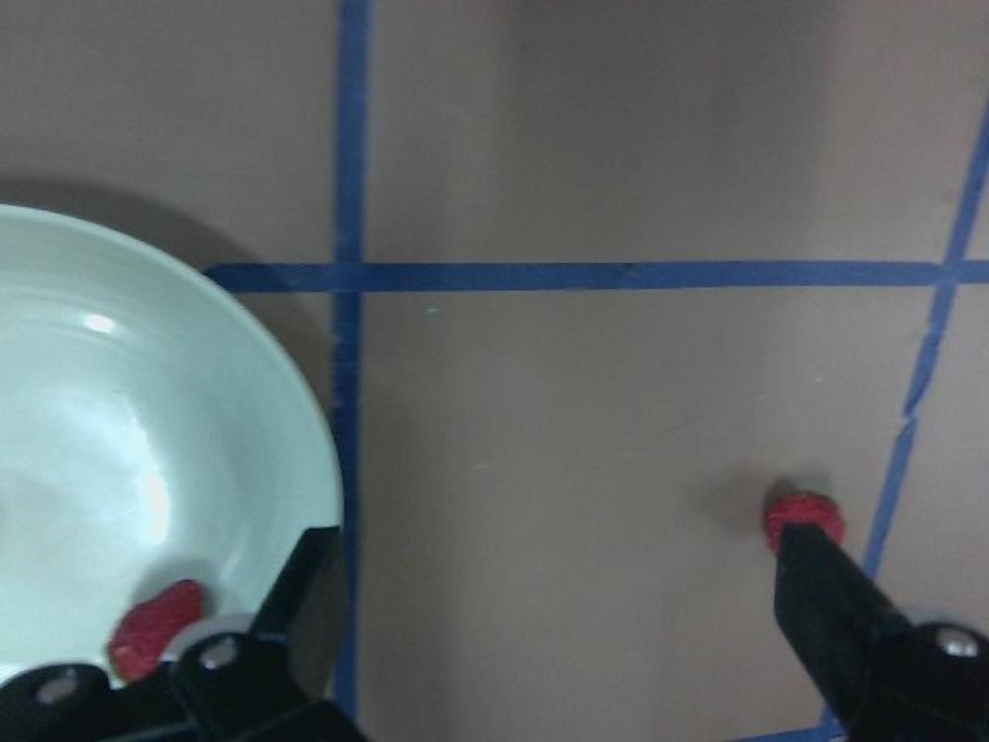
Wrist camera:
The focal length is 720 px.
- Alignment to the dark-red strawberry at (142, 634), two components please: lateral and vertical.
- Approximately 13.1cm to the left and 6.2cm down.
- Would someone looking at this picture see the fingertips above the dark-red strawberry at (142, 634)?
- Yes.
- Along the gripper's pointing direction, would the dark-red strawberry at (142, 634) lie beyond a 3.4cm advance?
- yes
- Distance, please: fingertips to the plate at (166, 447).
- The gap is 14.8cm.
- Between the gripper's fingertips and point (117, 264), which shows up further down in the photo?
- In the photo, the gripper's fingertips appear further down.
